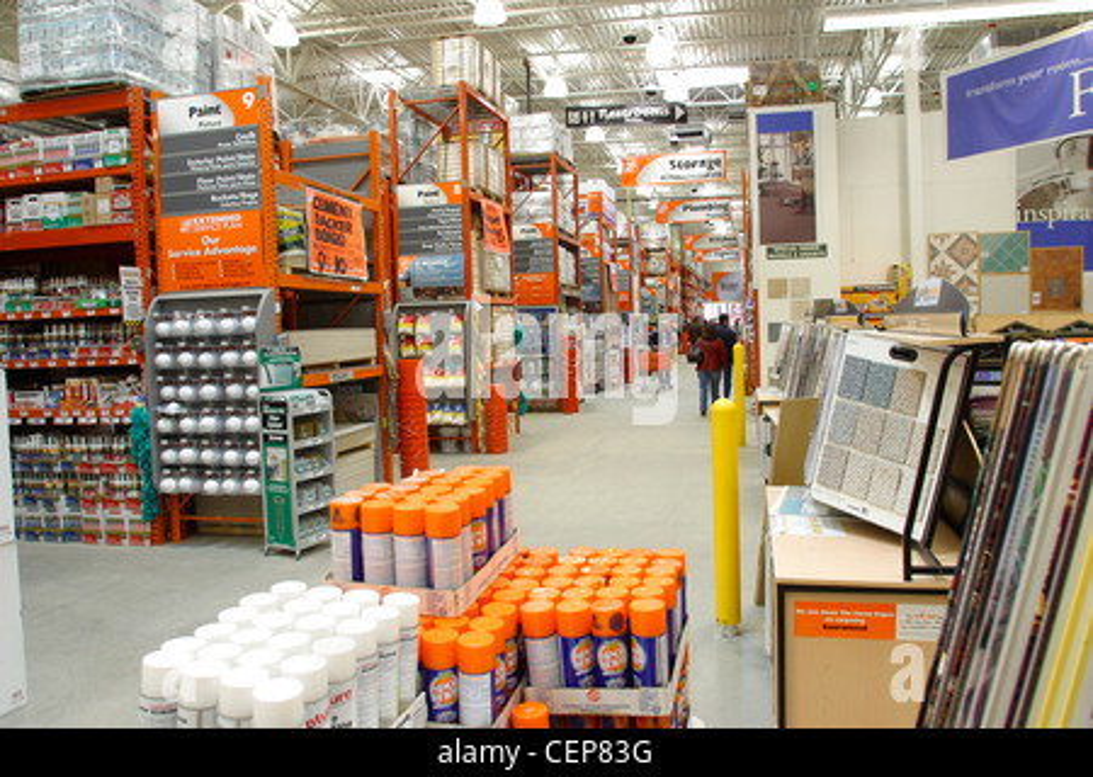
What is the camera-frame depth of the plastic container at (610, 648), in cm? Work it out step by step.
Opposite edges: (608, 598), (613, 688)
Real size parallel to the image plane ~ 24.5 cm
Apparent size = sqrt((613 - 608)**2 + (688 - 598)**2) = 90 px
Focal length ~ 800 px
Distance from the camera = focal length * real size / apparent size = 800 * 24.5 / 90 = 217.8 cm
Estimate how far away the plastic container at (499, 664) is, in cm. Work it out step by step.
Opposite edges: (474, 617), (502, 709)
Real size parallel to the image plane ~ 24.8 cm
Apparent size = sqrt((502 - 474)**2 + (709 - 617)**2) = 96 px
Distance from the camera = focal length * real size / apparent size = 800 * 24.8 / 96 = 206.7 cm
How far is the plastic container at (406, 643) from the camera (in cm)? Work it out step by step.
Opposite edges: (397, 591), (403, 709)
Real size parallel to the image plane ~ 29.1 cm
Apparent size = sqrt((403 - 397)**2 + (709 - 591)**2) = 118 px
Distance from the camera = focal length * real size / apparent size = 800 * 29.1 / 118 = 197.3 cm
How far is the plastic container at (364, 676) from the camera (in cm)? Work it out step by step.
Opposite edges: (354, 617), (376, 726)
Real size parallel to the image plane ~ 25.0 cm
Apparent size = sqrt((376 - 354)**2 + (726 - 617)**2) = 111 px
Distance from the camera = focal length * real size / apparent size = 800 * 25.0 / 111 = 180.2 cm
